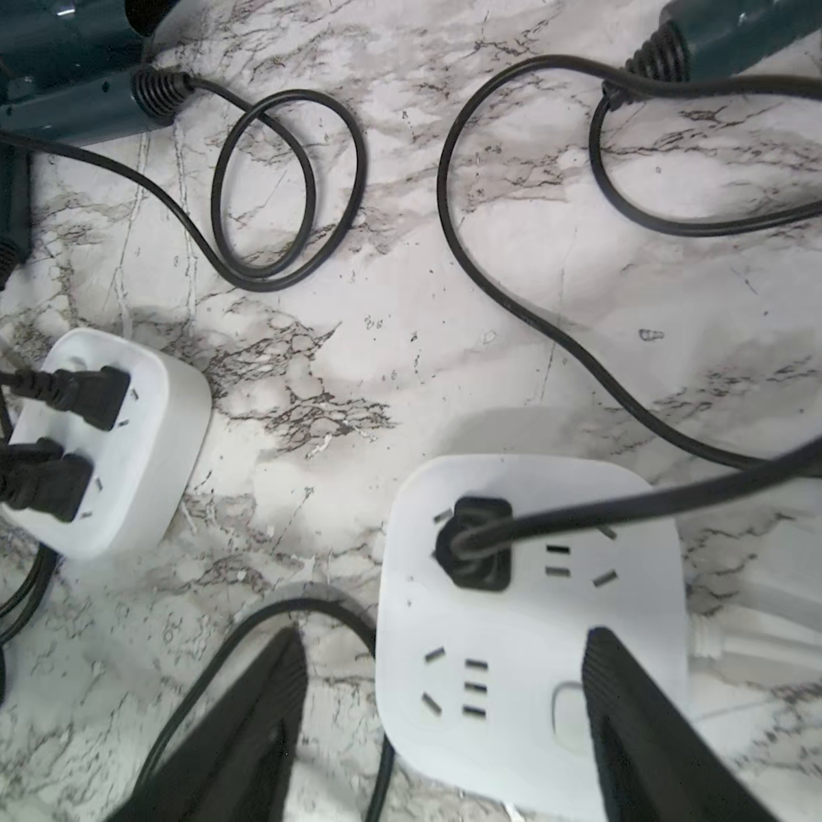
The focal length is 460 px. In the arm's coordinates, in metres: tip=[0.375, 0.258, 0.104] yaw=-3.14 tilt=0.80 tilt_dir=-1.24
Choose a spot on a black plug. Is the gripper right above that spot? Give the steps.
Black plug: at (479, 575)
Going straight down, the gripper lands at: (507, 619)
Gap right in the image: about -0.008 m
Gap up in the image: about 0.013 m
Image right, in the arm's axes = (cos(yaw), sin(yaw)) = (cos(-3.14), sin(-3.14)) = (-1.000, -0.002)
Image up, in the arm's axes = (-sin(yaw), cos(yaw)) = (0.002, -1.000)
Move = gap right * image right + gap up * image up = -0.008 * (-1.000, -0.002) + 0.013 * (0.002, -1.000) = (0.008, -0.013) m
New position = tip + move = (0.375, 0.258) + (0.008, -0.013) = (0.383, 0.245) m
Length of the move = sqrt(0.008^2 + (-0.013)^2) = 0.015 m
Lined up (within 0.02 m)? 0.015 < 0.02, so yes
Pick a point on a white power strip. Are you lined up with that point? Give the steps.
White power strip: at (141, 455)
Going straight down, the gripper lands at: (507, 619)
Gap right in the image: about -0.171 m
Gap up in the image: about 0.058 m
Image right, in the arm's axes = (cos(yaw), sin(yaw)) = (cos(-3.14), sin(-3.14)) = (-1.000, -0.002)
Image up, in the arm's axes = (-sin(yaw), cos(yaw)) = (0.002, -1.000)
Move = gap right * image right + gap up * image up = -0.171 * (-1.000, -0.002) + 0.058 * (0.002, -1.000) = (0.171, -0.058) m
New position = tip + move = (0.375, 0.258) + (0.171, -0.058) = (0.546, 0.200) m
Length of the move = sqrt(0.171^2 + (-0.058)^2) = 0.181 m
Lined up (within 0.02 m)? 0.181 >= 0.02, so no
